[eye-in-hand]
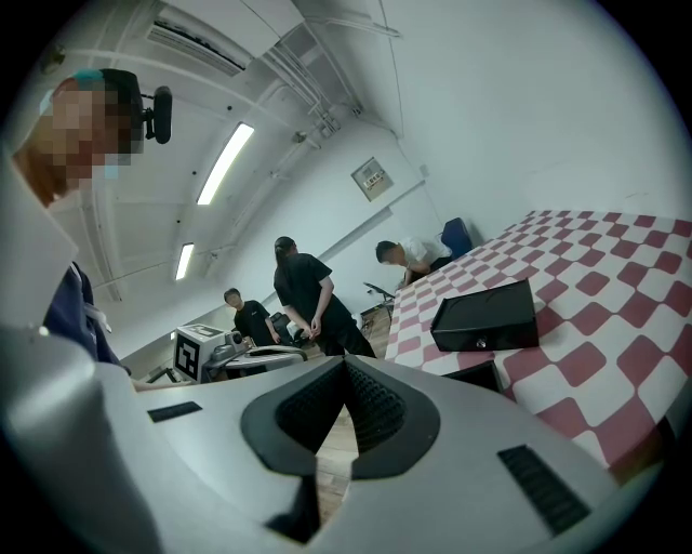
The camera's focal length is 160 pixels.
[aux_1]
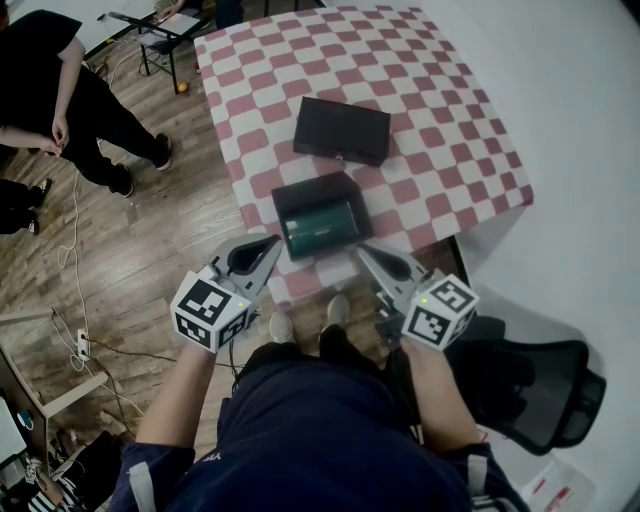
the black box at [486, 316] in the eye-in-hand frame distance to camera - 0.296 m
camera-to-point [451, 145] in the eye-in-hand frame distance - 0.988 m
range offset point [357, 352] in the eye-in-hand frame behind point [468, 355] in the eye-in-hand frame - 0.813 m
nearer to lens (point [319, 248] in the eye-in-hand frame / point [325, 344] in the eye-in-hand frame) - point [325, 344] in the eye-in-hand frame
